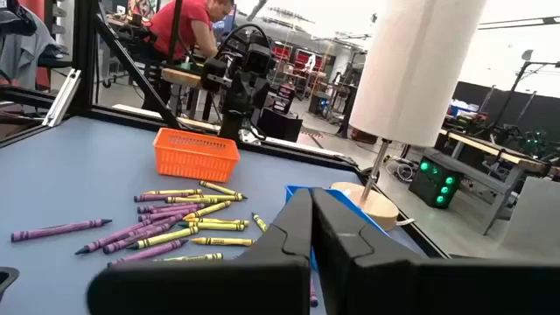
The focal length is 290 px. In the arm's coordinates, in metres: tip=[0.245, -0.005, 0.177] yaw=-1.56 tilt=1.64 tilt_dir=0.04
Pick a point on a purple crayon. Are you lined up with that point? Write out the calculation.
Purple crayon: pixel (22, 235)
Going straight down, the gripper lands: below the picture
Offset right in the picture ≈ -0.232 m
Offset up in the picture ≈ 0.153 m
Picture right, in the arm's axes = (cos(yaw), sin(yaw)) = (cos(-1.56), sin(-1.56)) = (0.011, -1.000)
Picture up, in the arm's axes = (-sin(yaw), cos(yaw)) = (1.000, 0.011)
Move = offset right × picture right + offset up × picture up = -0.232 × (0.011, -1.000) + 0.153 × (1.000, 0.011) = (0.150, 0.234) m
Goal = tip + move = (0.245, -0.005) + (0.150, 0.234) = (0.395, 0.229) m
Distance to move = √(0.150² + 0.234²) = 0.278 m
Lined up (within 0.02 m)? 0.278 ≥ 0.02, so no
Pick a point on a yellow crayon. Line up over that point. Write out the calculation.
Yellow crayon: pixel (205, 241)
Going straight down, the gripper lands: below the picture
Offset right in the picture ≈ -0.058 m
Offset up in the picture ≈ 0.209 m
Picture right, in the arm's axes = (cos(yaw), sin(yaw)) = (cos(-1.56), sin(-1.56)) = (0.011, -1.000)
Picture up, in the arm's axes = (-sin(yaw), cos(yaw)) = (1.000, 0.011)
Move = offset right × picture right + offset up × picture up = -0.058 × (0.011, -1.000) + 0.209 × (1.000, 0.011) = (0.208, 0.060) m
Goal = tip + move = (0.245, -0.005) + (0.208, 0.060) = (0.453, 0.055) m
Distance to move = √(0.208² + 0.060²) = 0.216 m
Lined up already (within 0.02 m)? 0.216 ≥ 0.02, so no
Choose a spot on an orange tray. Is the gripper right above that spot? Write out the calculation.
Orange tray: pixel (195, 156)
Going straight down, the gripper lands: below the picture
Offset right in the picture ≈ -0.132 m
Offset up in the picture ≈ 0.401 m
Picture right, in the arm's axes = (cos(yaw), sin(yaw)) = (cos(-1.56), sin(-1.56)) = (0.011, -1.000)
Picture up, in the arm's axes = (-sin(yaw), cos(yaw)) = (1.000, 0.011)
Move = offset right × picture right + offset up × picture up = -0.132 × (0.011, -1.000) + 0.401 × (1.000, 0.011) = (0.400, 0.136) m
Goal = tip + move = (0.245, -0.005) + (0.400, 0.136) = (0.645, 0.131) m
Distance to move = √(0.400² + 0.136²) = 0.422 m
Lined up (within 0.02 m)? 0.422 ≥ 0.02, so no
